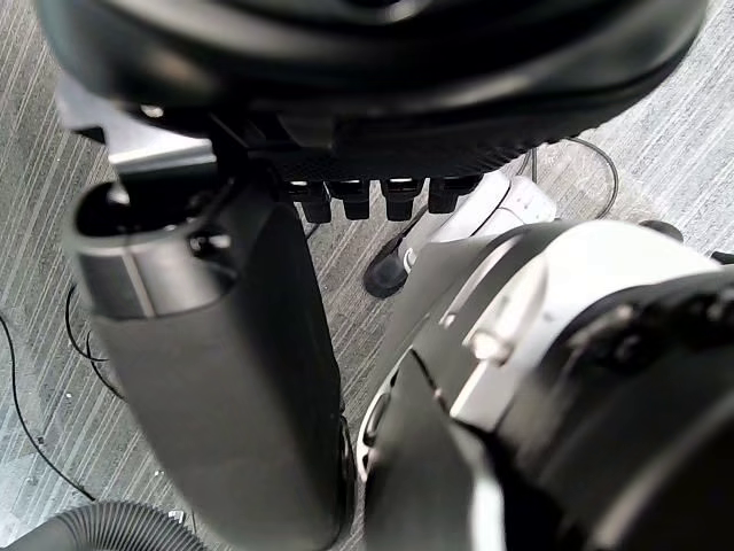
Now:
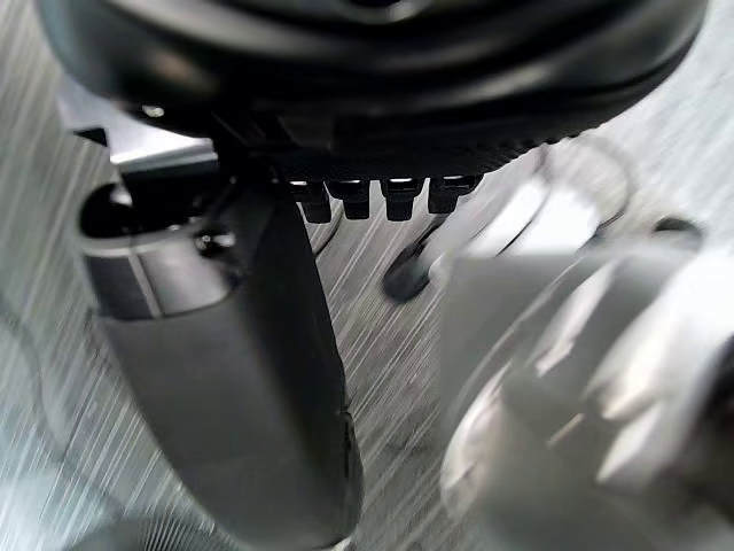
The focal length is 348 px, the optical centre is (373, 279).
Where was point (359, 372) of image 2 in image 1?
hidden
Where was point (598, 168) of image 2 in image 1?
[582, 169]
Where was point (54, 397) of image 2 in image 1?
[32, 379]
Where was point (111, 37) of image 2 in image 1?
on the gripper
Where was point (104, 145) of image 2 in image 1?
on the gripper
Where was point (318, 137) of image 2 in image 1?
on the gripper
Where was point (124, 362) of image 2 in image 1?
on the gripper
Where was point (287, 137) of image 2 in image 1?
on the gripper
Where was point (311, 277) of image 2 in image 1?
on the gripper
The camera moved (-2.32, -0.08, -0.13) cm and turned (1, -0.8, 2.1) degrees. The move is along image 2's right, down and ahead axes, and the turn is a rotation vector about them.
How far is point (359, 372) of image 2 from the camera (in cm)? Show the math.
Same point in image 1: hidden, so can't triangulate
Estimated depth ≈ 65.5 cm
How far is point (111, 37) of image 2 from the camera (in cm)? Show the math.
Same point in image 1: it moves with the camera, so can't triangulate
Estimated depth ≈ 3.9 cm
